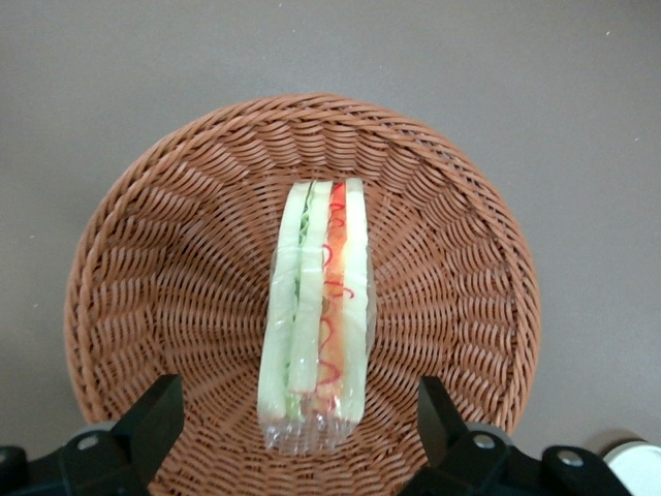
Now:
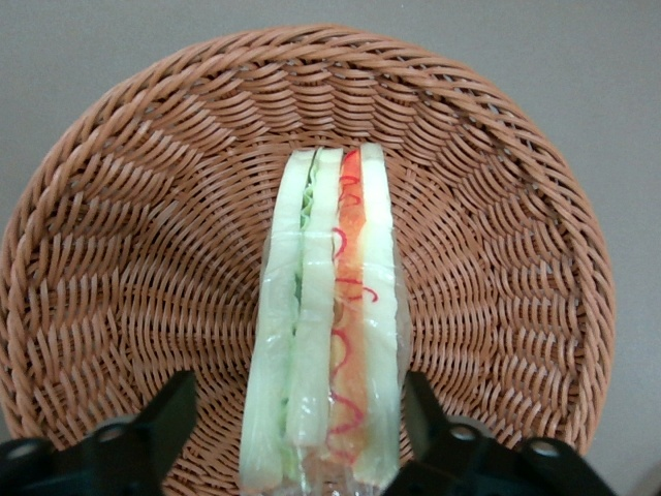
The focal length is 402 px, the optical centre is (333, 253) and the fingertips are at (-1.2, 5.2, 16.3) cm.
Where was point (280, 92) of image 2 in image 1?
[284, 139]
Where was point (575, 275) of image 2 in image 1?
[510, 280]
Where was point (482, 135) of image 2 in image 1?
[437, 174]
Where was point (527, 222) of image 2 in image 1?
[474, 239]
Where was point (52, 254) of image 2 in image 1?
[110, 262]
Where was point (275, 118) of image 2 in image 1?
[280, 157]
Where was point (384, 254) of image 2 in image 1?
[360, 264]
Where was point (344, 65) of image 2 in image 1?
[333, 122]
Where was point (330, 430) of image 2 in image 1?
[318, 383]
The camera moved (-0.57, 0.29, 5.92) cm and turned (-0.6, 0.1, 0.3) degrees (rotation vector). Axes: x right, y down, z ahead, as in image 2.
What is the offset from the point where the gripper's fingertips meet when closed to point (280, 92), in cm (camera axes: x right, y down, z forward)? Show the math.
In image 1: (284, 139)
Lens distortion: small
Corrected for the turn = (284, 139) rotated by (0.6, -0.1, -0.3) degrees = (283, 135)
Parallax in y = 135 - 92 = 43 px
Pixels from centre = 135 - 253 = -118 px
Depth = (focal length * move down - pixels from centre * move ahead) / parallax = (402 * 0.29 - (-118) * 5.92) / 43 = (116.58 - (-698.56)) / 43 = 815.14 / 43 = 19.0 cm
Right of the camera = (x - centre x) * depth / focal length = (280 - 333) * 19.0 / 402 = -2.5 cm
Down from the camera = (y - centre y) * depth / focal length = (92 - 253) * 19.0 / 402 = -7.6 cm
From the fingertips = (right, down, depth) - fingertips = (-2.5, -7.6, 19.0) - (-1.2, 5.2, 16.3) = (-1.3, -12.8, 2.7) cm
Is that point where the fingertips would close? no
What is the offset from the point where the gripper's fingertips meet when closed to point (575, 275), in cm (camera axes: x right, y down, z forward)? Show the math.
In image 1: (510, 280)
Lens distortion: small
Corrected for the turn = (510, 280) rotated by (0.6, -0.1, -0.3) degrees = (509, 275)
Parallax in x = 509 - 575 = -66 px
Pixels from centre = 509 - 333 = 176 px
Depth = (focal length * move right - pixels from centre * move ahead) / parallax = (402 * (-0.57) - 176 * 5.92) / (-66) = (-229.14 - 1041.92) / (-66) = -1271.06 / (-66) = 19.3 cm
Right of the camera ≈ 11.8 cm
Down from the camera ≈ 1.1 cm
From the fingertips = (right, down, depth) - fingertips = (11.8, 1.1, 19.3) - (-1.2, 5.2, 16.3) = (13.0, -4.1, 3.0) cm
Is that point where the fingertips would close? no
